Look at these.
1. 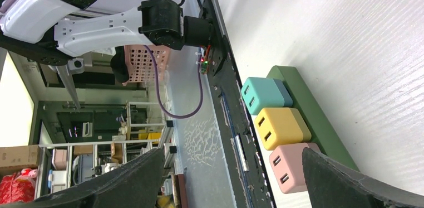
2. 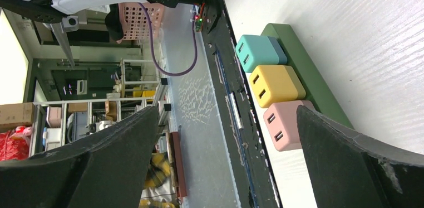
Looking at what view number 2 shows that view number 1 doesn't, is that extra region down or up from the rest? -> down
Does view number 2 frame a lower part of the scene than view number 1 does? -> yes
